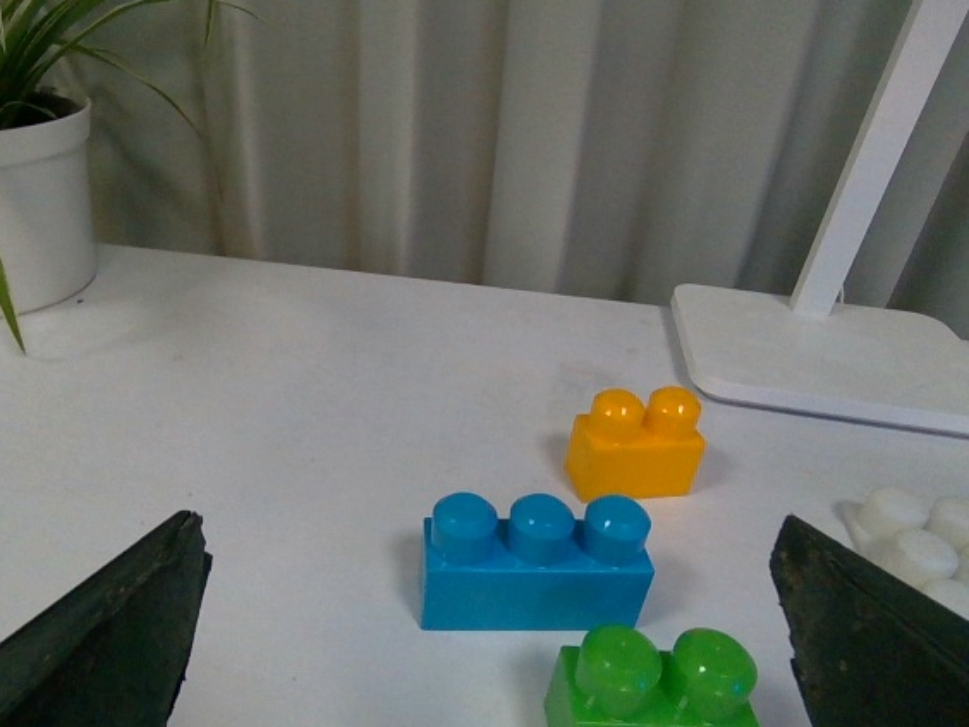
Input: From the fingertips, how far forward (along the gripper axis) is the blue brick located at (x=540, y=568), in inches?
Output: around 5.2 in
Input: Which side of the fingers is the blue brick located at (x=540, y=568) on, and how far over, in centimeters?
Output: right by 4.0 cm
